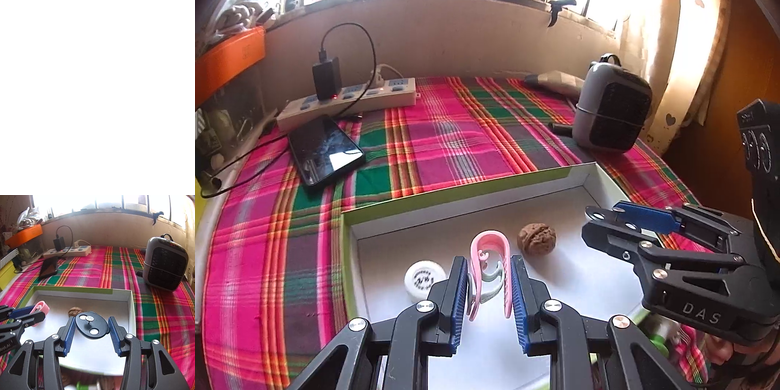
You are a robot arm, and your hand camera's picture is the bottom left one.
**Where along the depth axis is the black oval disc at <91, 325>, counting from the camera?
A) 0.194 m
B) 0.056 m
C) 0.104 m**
C

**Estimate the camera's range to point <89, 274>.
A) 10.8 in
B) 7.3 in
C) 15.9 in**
A

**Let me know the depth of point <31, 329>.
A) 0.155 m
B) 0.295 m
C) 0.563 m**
A

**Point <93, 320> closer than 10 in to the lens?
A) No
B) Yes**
B

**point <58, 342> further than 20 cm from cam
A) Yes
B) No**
B

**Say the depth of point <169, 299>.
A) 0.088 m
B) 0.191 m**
B

